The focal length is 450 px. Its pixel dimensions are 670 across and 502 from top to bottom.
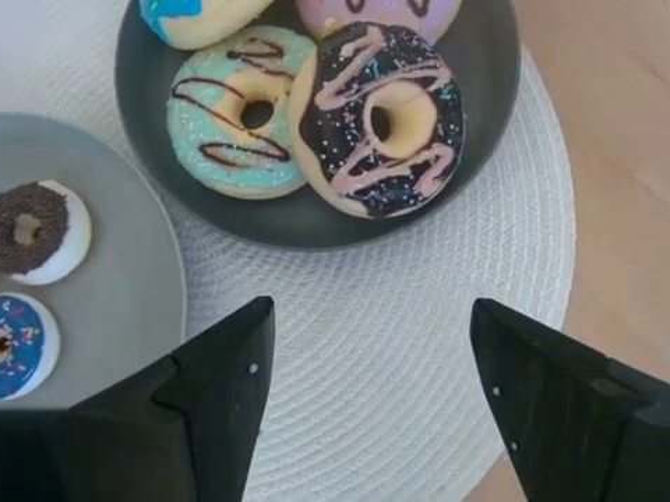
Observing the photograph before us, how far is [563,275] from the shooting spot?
0.21 m

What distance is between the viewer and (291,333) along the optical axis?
217 mm

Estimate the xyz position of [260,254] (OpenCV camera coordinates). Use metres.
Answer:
(-0.037, 0.002, 0.226)

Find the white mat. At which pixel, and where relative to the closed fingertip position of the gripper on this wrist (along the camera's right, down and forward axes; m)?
(377, 307), offset (0.009, 0.008, 0.108)

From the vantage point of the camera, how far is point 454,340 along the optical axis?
0.693ft

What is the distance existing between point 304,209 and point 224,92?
66 millimetres

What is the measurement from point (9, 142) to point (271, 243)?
0.15 meters

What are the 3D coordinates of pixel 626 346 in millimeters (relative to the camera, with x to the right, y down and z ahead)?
(135, 44, 208)

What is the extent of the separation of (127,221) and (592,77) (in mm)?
247

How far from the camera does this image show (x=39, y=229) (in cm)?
21.5

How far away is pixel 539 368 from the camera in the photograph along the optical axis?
78 millimetres

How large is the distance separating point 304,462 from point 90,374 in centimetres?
11.1

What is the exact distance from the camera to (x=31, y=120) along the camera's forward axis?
0.732ft

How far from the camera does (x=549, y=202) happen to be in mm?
220

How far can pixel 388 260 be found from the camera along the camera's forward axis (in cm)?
22.0

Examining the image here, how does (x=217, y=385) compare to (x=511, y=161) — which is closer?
(x=217, y=385)

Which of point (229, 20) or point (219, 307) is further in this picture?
point (219, 307)
